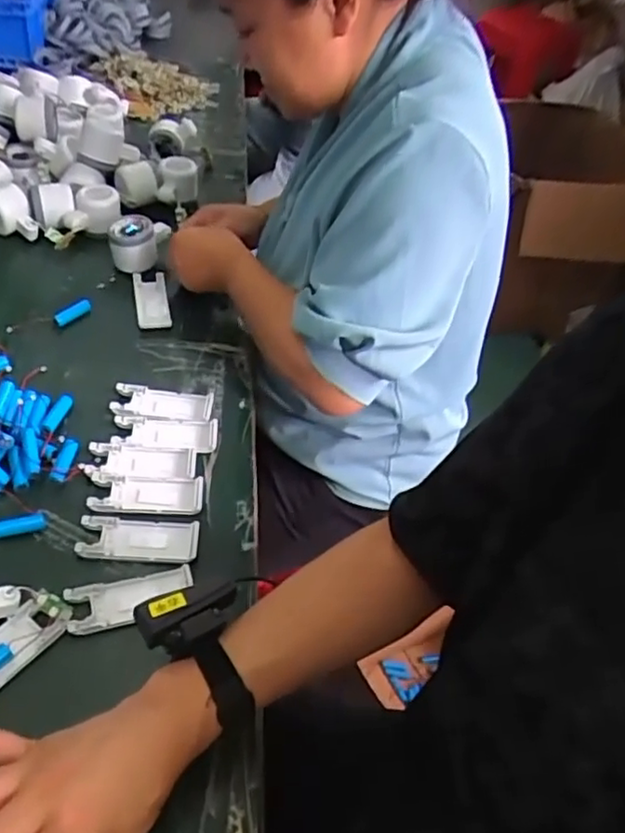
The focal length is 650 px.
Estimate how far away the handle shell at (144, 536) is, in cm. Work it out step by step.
Opposite edges: (75, 544), (197, 551)
True span ≈ 10.8 cm
Span in the image = sqrt((197 - 75)^2 + (551 - 544)^2) = 122 px
Distance from the camera = focal length * true span / span in the image = 650 * 10.8 / 122 = 57.5 cm
